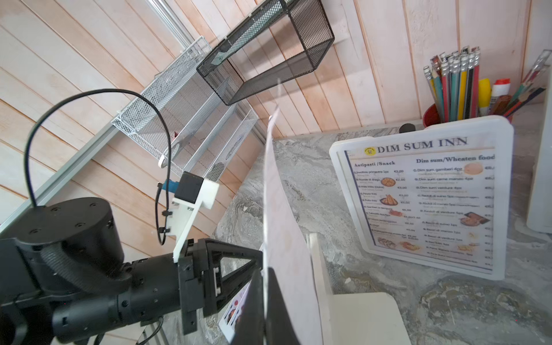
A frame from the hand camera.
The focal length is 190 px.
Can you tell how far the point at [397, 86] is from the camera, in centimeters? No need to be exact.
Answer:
47 cm
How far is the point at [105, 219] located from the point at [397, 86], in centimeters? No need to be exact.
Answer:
60 cm
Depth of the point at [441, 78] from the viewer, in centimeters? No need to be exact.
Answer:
29 cm
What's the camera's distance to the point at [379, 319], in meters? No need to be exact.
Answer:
0.30 m
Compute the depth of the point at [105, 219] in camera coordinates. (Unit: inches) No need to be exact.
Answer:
6 in
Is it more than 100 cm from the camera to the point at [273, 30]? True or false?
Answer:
false
